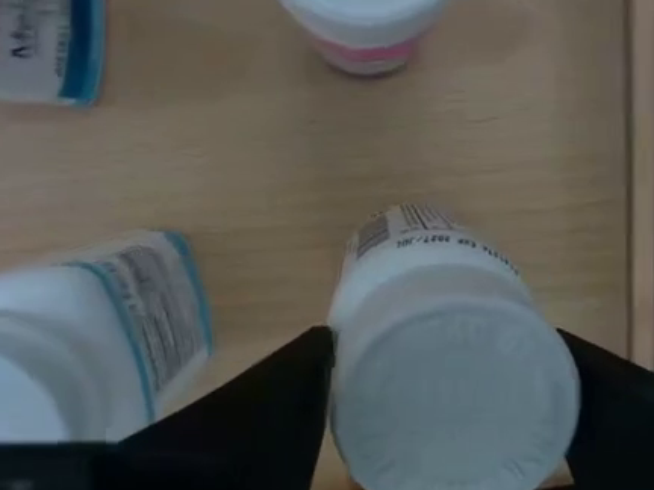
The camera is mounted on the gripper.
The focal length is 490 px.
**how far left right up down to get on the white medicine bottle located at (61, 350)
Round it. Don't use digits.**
eight centimetres to the left and one centimetre up

